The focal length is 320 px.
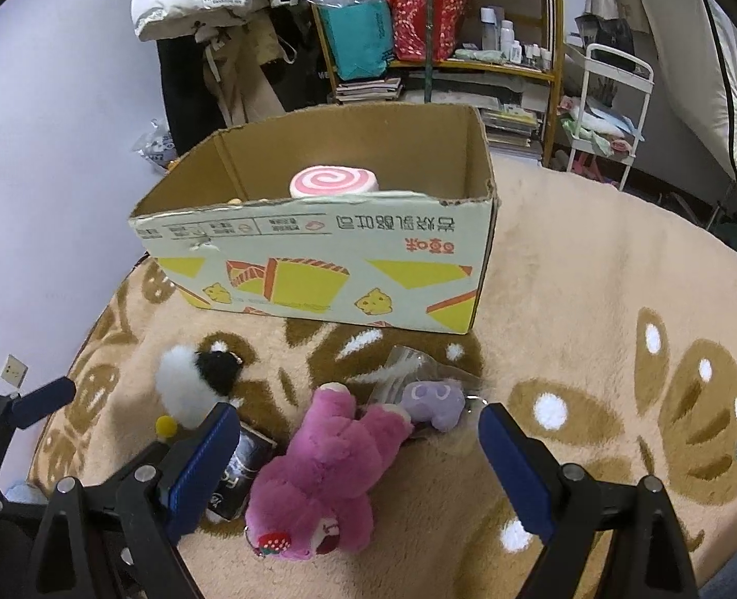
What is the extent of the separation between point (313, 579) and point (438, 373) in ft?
0.52

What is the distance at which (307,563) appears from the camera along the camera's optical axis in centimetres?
14.3

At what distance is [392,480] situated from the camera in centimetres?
16.9

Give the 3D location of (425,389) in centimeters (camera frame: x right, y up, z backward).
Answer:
(3.6, -5.5, -18.8)

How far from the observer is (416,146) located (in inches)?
9.79

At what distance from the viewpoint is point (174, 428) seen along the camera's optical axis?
0.18 meters

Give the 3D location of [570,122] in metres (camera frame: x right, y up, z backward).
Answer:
(0.531, 0.473, -0.617)

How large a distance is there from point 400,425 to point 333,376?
2.55 inches

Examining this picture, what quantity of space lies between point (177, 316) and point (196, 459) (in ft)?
0.81

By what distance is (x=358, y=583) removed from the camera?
0.430 feet

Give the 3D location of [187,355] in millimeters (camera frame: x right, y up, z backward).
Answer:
(-126, -37, -194)

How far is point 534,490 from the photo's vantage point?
64 millimetres

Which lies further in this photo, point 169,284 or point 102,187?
point 102,187

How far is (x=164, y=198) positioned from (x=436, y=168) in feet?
0.77

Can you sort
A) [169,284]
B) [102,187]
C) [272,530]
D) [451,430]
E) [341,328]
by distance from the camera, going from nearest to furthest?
[272,530], [451,430], [341,328], [169,284], [102,187]

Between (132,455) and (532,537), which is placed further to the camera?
(132,455)

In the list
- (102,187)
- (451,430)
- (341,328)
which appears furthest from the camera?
(102,187)

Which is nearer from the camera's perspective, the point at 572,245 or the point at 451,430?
the point at 451,430

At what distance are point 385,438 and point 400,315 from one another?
8.1cm

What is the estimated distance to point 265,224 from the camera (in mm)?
161

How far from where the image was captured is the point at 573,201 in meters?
0.30

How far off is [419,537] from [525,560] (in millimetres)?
72

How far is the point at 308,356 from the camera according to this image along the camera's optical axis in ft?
0.74
